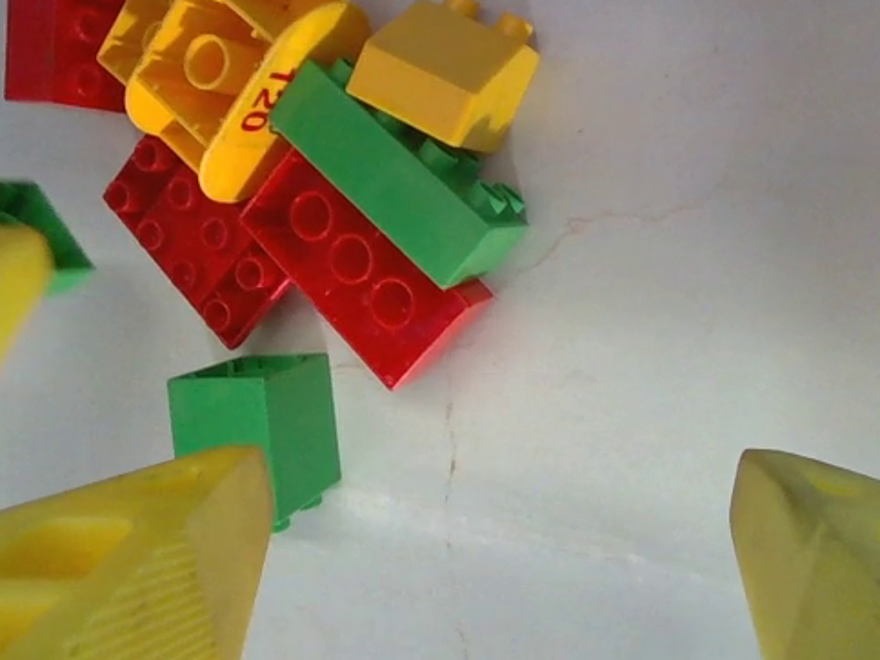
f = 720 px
Is the small yellow brick at column 446, row 70 to the right of the robot's fingers?
Options: Yes | No

No

Is the long green brick at column 395, row 177 located at a straight-line distance greater than 5.3 centimeters from the gripper's fingertips?
Options: No | Yes

Yes

Vertically in the frame, which direction is the small yellow brick at column 446, row 70 from the long green brick at column 395, row 177: down or up?
Options: down | up

up

